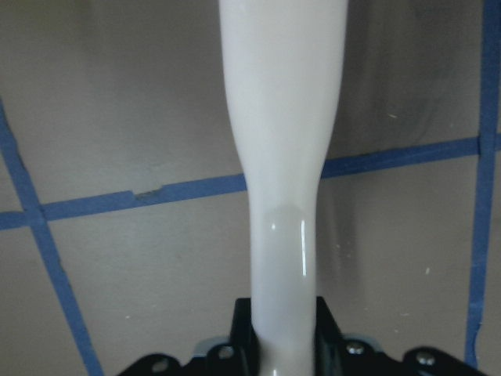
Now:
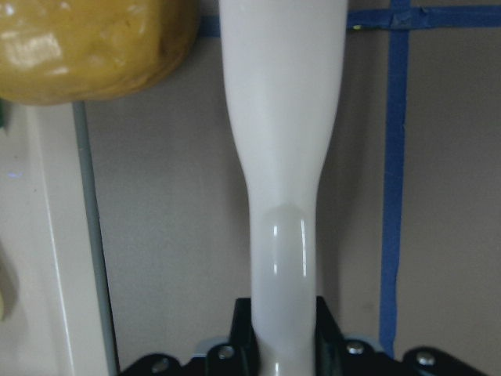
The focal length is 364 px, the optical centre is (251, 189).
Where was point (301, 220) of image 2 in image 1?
moved
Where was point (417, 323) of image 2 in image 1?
[22, 59]
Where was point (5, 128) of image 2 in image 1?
out of view
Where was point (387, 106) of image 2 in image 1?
out of view
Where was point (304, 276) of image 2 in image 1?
moved
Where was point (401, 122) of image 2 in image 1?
out of view
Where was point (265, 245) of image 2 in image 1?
moved
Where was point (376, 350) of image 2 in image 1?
on the gripper
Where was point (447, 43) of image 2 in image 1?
out of view
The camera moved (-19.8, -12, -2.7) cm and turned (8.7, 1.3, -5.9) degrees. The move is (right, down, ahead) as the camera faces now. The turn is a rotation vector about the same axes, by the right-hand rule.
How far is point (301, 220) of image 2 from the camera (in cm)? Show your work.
Same point in image 1: it moved, so can't triangulate
Depth ≈ 12.7 cm
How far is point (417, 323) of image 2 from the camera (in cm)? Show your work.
Same point in image 1: (22, 59)
Lens distortion: small
Without the rotation = (22, 59) rotated by (-8.7, -1.3, 5.9) degrees = (33, 95)
Disparity in x = 33 − 417 = -384 px
Pixels from centre = 33 − 251 = -218 px
Depth = (focal length × move right − pixels from centre × move ahead) ÷ disparity = (364 × (-19.8) − (-218) × (-2.7)) ÷ (-384) = (-7207.2 − 588.6) ÷ (-384) = -7795.8 ÷ (-384) = 20.3 cm
